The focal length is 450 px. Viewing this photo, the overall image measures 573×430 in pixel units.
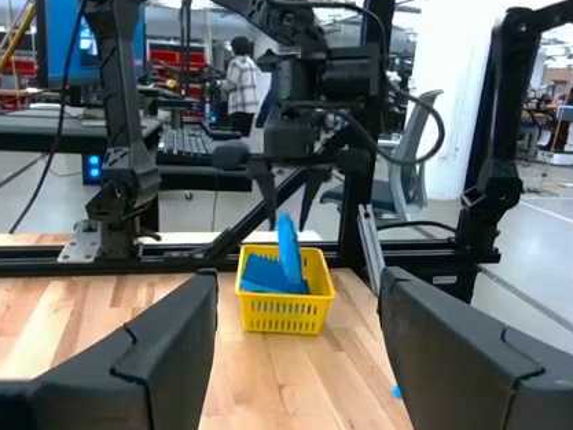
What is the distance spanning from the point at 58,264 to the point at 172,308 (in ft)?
2.01

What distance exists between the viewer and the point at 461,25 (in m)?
3.82

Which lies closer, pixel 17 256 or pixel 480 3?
pixel 17 256

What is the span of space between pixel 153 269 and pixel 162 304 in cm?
59.5

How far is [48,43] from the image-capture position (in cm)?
84.1

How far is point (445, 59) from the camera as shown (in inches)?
152.84

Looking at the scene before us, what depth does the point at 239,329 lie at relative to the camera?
1.722 ft

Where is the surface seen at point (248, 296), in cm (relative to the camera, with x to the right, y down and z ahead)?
(-4.4, 9.0, 49.7)

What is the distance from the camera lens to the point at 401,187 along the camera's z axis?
2.44 m

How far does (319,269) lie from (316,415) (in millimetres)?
215

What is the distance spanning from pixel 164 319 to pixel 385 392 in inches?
16.24

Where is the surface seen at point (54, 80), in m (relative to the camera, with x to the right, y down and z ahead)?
(-0.468, -0.271, 0.861)

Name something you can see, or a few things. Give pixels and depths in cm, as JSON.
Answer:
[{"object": "basket", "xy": [285, 311], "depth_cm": 50.5}]

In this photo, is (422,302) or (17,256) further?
(17,256)

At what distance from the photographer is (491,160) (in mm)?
726

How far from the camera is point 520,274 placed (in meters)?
3.00

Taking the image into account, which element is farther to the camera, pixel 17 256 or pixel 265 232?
pixel 265 232

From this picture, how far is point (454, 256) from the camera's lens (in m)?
0.78
